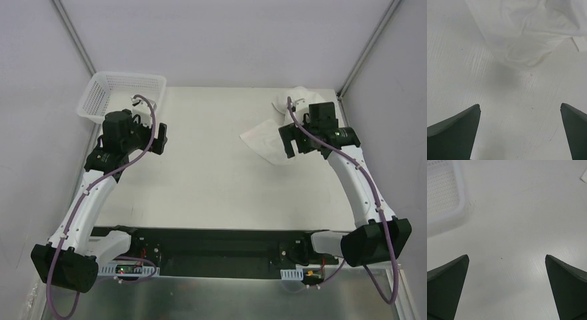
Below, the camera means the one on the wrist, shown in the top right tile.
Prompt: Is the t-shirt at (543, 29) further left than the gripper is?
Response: no

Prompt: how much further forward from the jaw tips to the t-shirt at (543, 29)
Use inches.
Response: About 9.1 inches, forward only.

